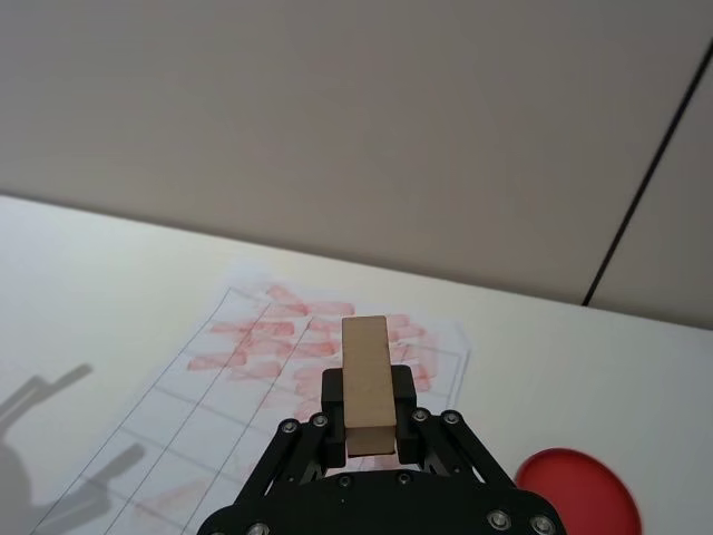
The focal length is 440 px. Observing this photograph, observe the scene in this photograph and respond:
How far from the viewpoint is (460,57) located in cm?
26.0

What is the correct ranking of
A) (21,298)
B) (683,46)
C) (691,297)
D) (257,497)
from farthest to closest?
1. (21,298)
2. (691,297)
3. (683,46)
4. (257,497)

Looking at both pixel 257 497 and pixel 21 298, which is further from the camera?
pixel 21 298

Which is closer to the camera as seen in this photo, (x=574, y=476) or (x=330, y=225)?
(x=574, y=476)

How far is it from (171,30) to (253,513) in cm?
31.6

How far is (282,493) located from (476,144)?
0.254 meters

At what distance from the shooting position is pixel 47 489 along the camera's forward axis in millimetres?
261

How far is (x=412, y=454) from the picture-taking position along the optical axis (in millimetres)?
150

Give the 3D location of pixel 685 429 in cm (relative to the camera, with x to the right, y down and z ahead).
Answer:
(21.7, 10.6, 28.4)

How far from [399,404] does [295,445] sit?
4.0cm

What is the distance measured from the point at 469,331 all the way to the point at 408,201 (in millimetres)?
113

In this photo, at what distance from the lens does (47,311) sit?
363mm

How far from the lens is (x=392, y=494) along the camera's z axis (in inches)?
4.25

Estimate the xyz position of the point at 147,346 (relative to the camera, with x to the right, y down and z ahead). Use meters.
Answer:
(-0.159, 0.060, 0.336)

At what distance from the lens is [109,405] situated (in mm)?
301

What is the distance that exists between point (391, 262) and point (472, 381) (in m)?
0.130

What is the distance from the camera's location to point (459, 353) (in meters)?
0.328

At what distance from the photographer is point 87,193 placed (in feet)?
1.480

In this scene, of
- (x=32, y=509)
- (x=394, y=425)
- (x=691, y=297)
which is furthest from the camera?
(x=691, y=297)

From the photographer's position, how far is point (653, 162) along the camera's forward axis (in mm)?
269

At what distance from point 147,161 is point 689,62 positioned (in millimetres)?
400

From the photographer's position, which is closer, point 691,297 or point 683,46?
point 683,46

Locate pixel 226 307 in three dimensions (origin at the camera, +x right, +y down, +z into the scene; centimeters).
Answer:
(-10.5, 3.2, 36.3)
